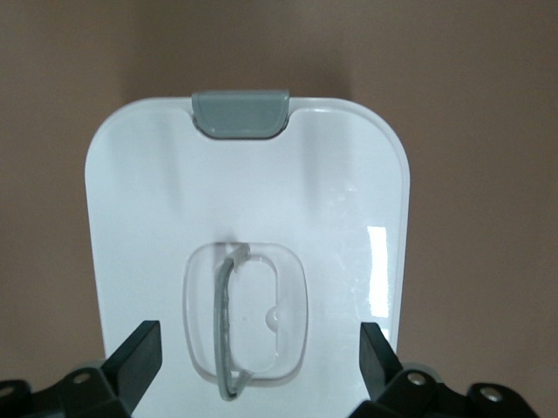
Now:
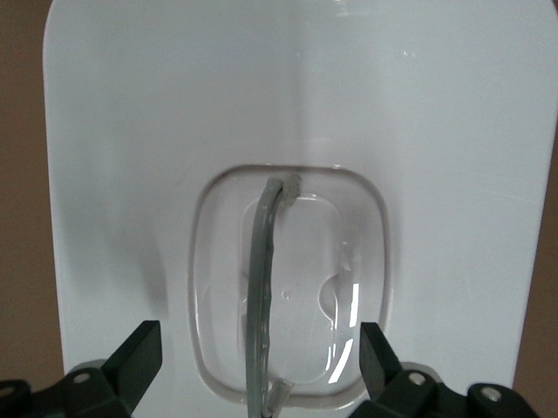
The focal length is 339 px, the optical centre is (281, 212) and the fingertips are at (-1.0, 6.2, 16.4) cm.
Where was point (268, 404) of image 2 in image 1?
[233, 385]
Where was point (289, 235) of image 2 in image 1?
[243, 283]
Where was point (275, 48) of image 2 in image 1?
[231, 170]
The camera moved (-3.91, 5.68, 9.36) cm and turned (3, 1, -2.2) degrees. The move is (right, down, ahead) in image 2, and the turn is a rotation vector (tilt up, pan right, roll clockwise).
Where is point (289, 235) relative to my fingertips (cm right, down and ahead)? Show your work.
In image 1: (243, 283)
Lens distortion: small
Without the rotation = (243, 283) rotated by (-3, -1, 2.2) degrees = (233, 300)
Parallax in y = 300 − 235 = 65 px
Pixels from centre = 300 − 212 = 88 px
Depth = (focal length × move down − pixels from centre × move ahead) ÷ parallax = (339 × 5.68 − 88 × 9.36) ÷ 65 = (1925.52 − 823.68) ÷ 65 = 1101.84 ÷ 65 = 17.0 cm
Right of the camera = (x − centre x) × depth ÷ focal length = (289 − 281) × 17.0 ÷ 339 = 0.4 cm
Down from the camera = (y − centre y) × depth ÷ focal length = (235 − 212) × 17.0 ÷ 339 = 1.2 cm
From the fingertips = (right, down, depth) − fingertips = (0.4, 1.2, 17.0) − (-1.0, 6.2, 16.4) = (1.4, -5.0, 0.6) cm
Would closing now pinch that exact spot? no
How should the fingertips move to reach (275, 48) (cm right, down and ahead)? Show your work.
In image 1: (231, 170)
Lens distortion: small
Without the rotation = (231, 170) rotated by (-3, -1, 2.2) degrees = (227, 186)
Parallax in y = 186 − 48 = 138 px
Pixels from centre = 186 − 212 = -26 px
Depth = (focal length × move down − pixels from centre × move ahead) ÷ parallax = (339 × 5.68 − (-26) × 9.36) ÷ 138 = (1925.52 − (-243.36)) ÷ 138 = 2168.88 ÷ 138 = 15.7 cm
Right of the camera = (x − centre x) × depth ÷ focal length = (275 − 281) × 15.7 ÷ 339 = -0.3 cm
Down from the camera = (y − centre y) × depth ÷ focal length = (48 − 212) × 15.7 ÷ 339 = -7.6 cm
From the fingertips = (right, down, depth) − fingertips = (-0.3, -7.6, 15.7) − (-1.0, 6.2, 16.4) = (0.7, -13.8, -0.7) cm
Would closing now pinch that exact spot? no
